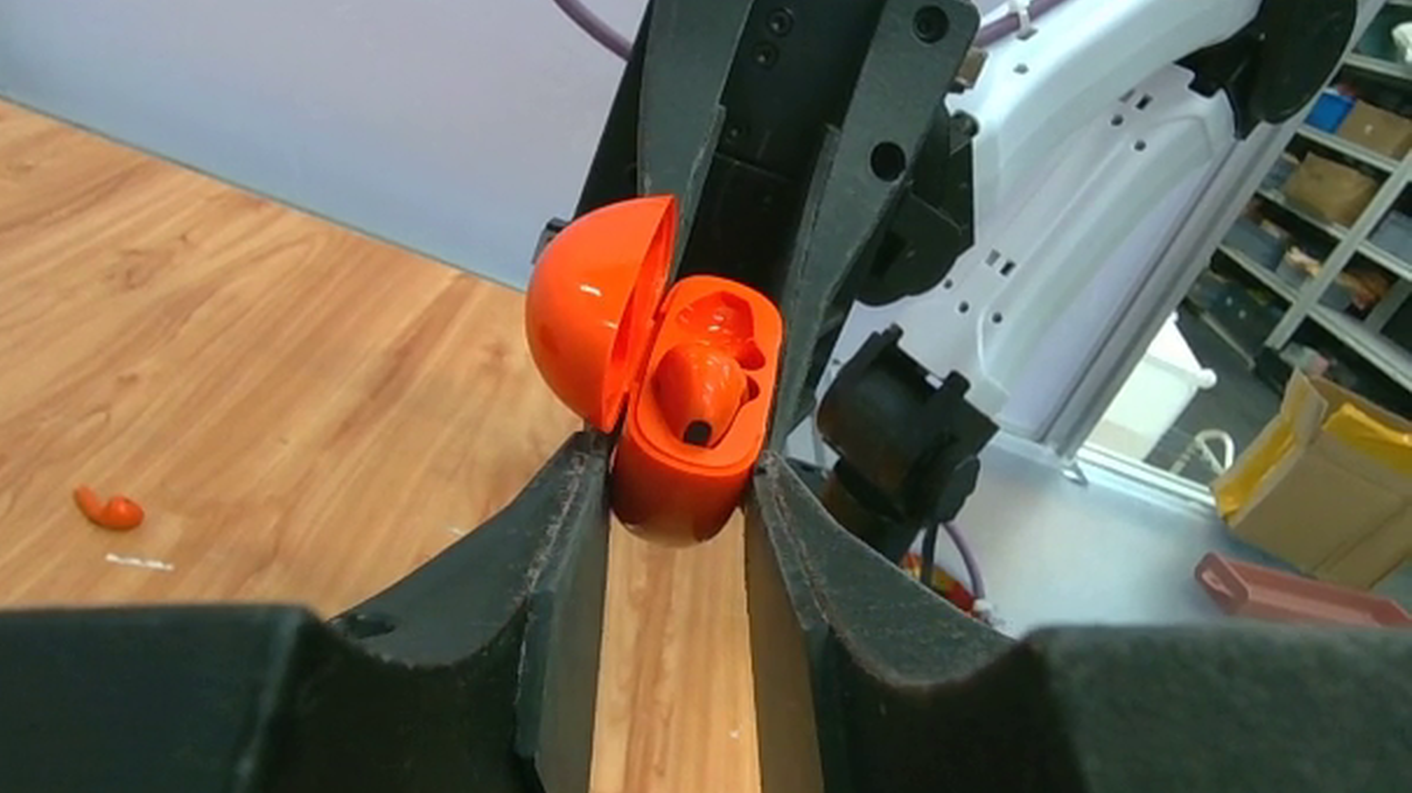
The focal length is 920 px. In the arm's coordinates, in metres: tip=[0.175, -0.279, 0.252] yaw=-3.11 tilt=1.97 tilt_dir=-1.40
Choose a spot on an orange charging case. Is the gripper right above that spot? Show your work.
Orange charging case: at (647, 351)
Spot straight below the gripper: (675, 459)
Offset right in the picture ≈ -0.010 m
Offset up in the picture ≈ -0.004 m
Picture right, in the arm's axes = (cos(yaw), sin(yaw)) = (cos(-3.11), sin(-3.11)) = (-1.000, -0.032)
Picture up, in the arm's axes = (-sin(yaw), cos(yaw)) = (0.032, -1.000)
Move = offset right × picture right + offset up × picture up = -0.010 × (-1.000, -0.032) + (-0.004) × (0.032, -1.000) = (0.010, 0.004) m
Goal = tip + move = (0.175, -0.279) + (0.010, 0.004) = (0.185, -0.275) m
Distance to move = √(0.010² + 0.004²) = 0.011 m
Lined up (within 0.02 m)? 0.011 < 0.02, so yes
